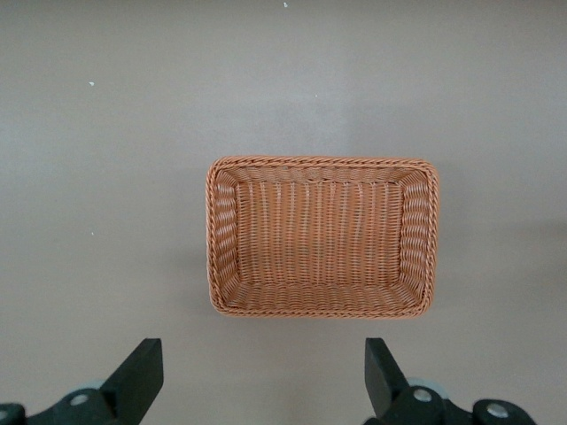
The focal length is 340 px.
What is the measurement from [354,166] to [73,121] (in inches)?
18.08

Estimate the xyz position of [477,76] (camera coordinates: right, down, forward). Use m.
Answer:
(0.305, -0.223, 0.543)

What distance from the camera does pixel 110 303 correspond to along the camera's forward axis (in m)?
0.59

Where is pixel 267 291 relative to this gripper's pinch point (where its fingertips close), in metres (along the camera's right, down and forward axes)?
(-0.021, 0.062, 0.402)

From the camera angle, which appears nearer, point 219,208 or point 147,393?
point 147,393

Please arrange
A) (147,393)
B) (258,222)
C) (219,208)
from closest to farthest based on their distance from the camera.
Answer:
1. (147,393)
2. (219,208)
3. (258,222)

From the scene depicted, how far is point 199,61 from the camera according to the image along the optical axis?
21.43 inches

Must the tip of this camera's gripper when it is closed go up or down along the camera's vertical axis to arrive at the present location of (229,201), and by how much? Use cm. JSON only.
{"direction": "up", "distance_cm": 8.6}

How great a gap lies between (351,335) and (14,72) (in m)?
0.70

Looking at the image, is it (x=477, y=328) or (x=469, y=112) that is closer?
(x=469, y=112)

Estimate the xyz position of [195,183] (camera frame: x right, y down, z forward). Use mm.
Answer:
(-150, -54, 567)

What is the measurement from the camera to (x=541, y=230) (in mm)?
571

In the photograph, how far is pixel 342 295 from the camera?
55.6 cm

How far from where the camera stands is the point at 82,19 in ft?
1.77

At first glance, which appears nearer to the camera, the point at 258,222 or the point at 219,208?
the point at 219,208

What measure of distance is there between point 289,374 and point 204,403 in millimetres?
162

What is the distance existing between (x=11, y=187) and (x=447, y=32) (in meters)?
0.75

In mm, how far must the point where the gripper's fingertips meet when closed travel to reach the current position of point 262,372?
489

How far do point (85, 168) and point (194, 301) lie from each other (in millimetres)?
287

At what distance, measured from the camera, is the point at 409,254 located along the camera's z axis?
552mm

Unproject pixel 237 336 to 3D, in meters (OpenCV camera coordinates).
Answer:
(-0.084, 0.210, 0.596)

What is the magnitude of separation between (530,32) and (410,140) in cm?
24.6

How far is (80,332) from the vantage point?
23.53 inches

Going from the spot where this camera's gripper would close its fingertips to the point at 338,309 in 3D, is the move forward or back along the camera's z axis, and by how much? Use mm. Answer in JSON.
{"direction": "forward", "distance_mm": 364}

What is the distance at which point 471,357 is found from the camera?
597mm

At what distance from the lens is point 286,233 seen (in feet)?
1.87

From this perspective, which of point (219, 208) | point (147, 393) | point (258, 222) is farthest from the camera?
point (258, 222)
